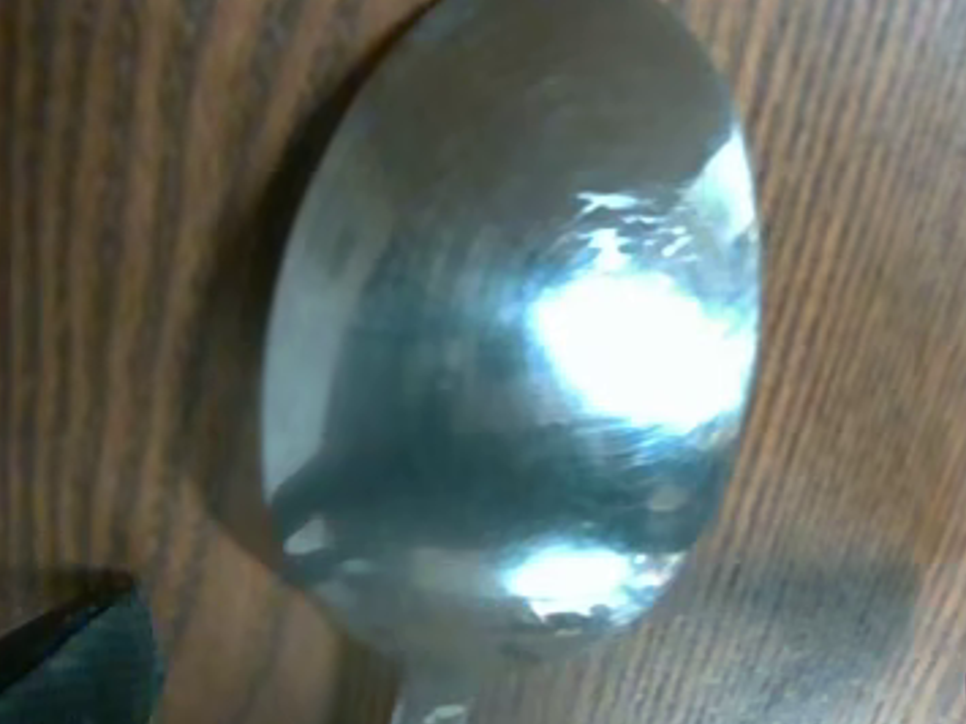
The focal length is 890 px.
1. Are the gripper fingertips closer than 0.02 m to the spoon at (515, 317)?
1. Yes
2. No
2.
